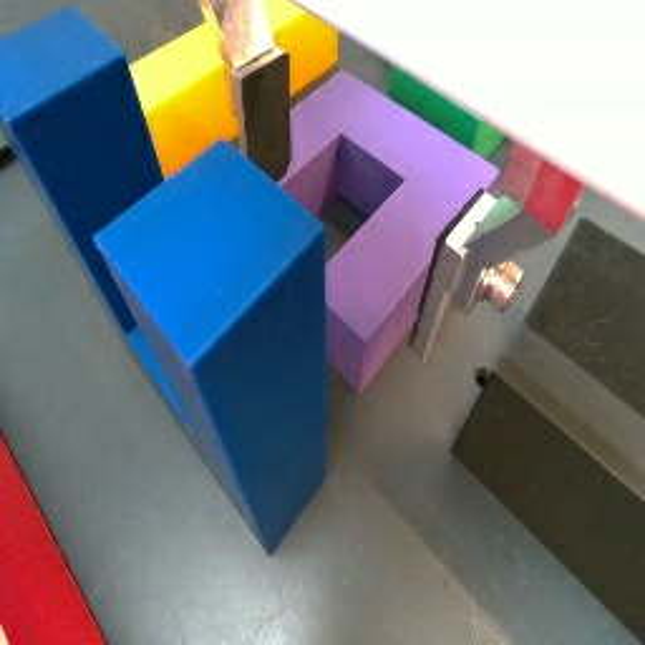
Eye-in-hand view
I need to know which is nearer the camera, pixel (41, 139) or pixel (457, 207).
pixel (41, 139)
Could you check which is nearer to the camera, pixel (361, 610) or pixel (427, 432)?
pixel (361, 610)
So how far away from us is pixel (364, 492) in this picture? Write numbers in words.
fifteen centimetres
